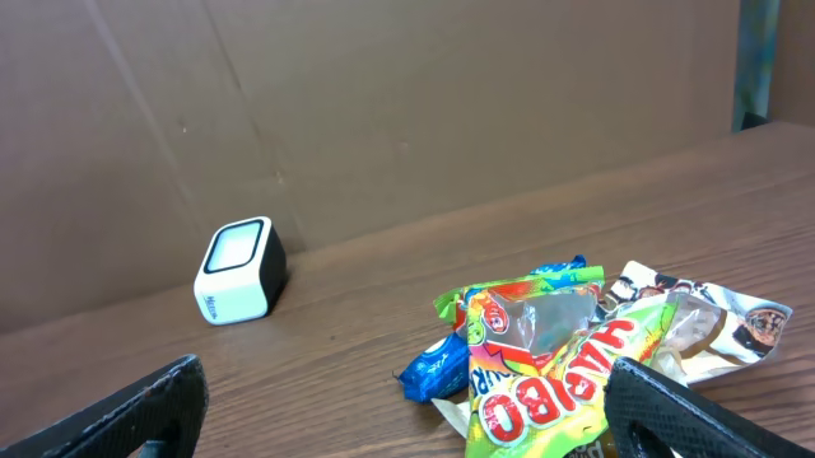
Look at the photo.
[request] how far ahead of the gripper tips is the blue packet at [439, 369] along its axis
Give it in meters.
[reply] About 0.159 m
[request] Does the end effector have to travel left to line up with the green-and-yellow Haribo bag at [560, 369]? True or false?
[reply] False
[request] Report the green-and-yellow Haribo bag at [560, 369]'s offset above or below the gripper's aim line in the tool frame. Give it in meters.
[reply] Down by 0.099 m
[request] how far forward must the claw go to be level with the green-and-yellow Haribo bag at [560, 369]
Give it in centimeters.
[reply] About 10.7 cm
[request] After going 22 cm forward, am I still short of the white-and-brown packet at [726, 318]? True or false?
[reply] False
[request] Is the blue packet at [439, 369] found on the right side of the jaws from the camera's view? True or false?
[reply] True
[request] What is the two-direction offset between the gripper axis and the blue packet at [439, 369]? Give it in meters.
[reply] Right by 0.025 m, down by 0.148 m
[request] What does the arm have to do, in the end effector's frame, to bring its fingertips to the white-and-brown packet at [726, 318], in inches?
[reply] Right by 7.8 in, down by 3.4 in, forward by 5.4 in
